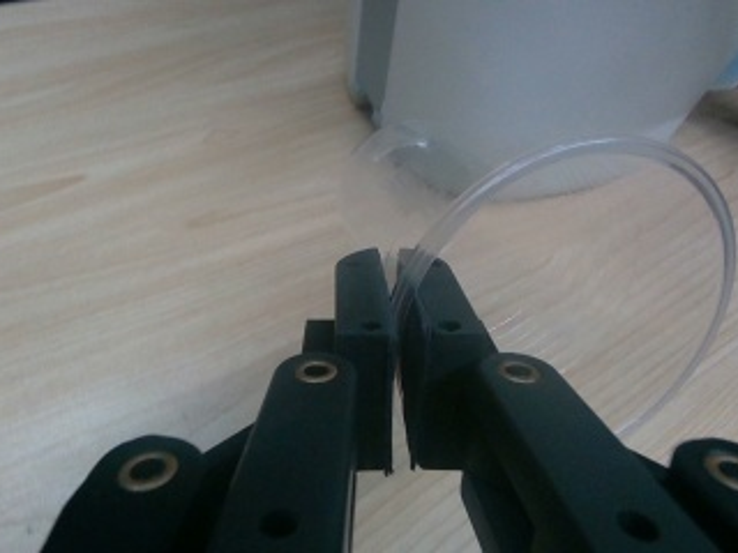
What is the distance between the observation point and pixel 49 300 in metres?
0.200

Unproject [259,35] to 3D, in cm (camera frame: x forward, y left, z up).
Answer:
(34.5, 7.7, 16.9)

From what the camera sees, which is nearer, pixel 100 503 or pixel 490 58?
pixel 100 503

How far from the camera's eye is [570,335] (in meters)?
0.224

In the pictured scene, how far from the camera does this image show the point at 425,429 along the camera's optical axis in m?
0.083

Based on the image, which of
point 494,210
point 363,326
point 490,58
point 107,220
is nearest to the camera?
point 363,326

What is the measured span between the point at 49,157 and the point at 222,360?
0.153 metres

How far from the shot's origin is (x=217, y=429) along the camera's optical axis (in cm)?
17.8

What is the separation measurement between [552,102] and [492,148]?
32mm

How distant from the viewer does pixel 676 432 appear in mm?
203

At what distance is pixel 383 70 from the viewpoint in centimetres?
24.9

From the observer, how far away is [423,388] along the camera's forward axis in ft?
0.269

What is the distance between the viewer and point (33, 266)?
209 mm

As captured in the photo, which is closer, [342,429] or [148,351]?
[342,429]

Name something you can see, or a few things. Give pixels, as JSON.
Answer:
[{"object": "clear plastic ring", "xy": [713, 208]}]

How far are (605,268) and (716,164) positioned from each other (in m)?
0.134

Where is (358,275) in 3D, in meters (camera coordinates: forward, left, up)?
(0.104, 0.002, 0.000)

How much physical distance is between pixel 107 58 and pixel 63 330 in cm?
20.2
